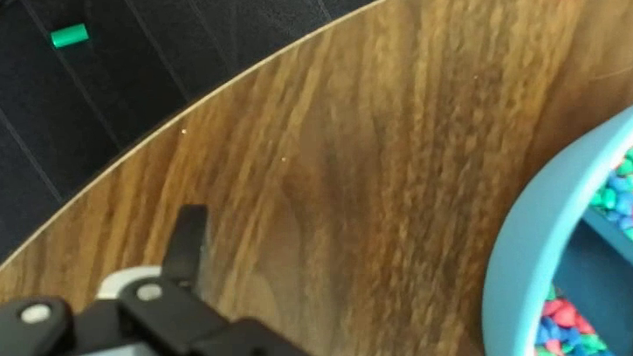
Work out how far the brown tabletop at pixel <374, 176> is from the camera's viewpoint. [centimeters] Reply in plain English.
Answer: The brown tabletop at pixel <374, 176> is at a depth of 20.2 centimeters.
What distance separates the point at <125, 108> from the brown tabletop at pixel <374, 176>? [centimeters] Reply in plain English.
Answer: The estimated distance from the brown tabletop at pixel <374, 176> to the point at <125, 108> is 104.8 centimeters.
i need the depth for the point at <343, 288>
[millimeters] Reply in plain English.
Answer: Seen from the camera, the point at <343, 288> lies at a depth of 205 millimeters.
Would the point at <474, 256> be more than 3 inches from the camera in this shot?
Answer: yep
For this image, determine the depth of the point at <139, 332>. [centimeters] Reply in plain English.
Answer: The estimated depth of the point at <139, 332> from the camera is 10.8 centimeters.
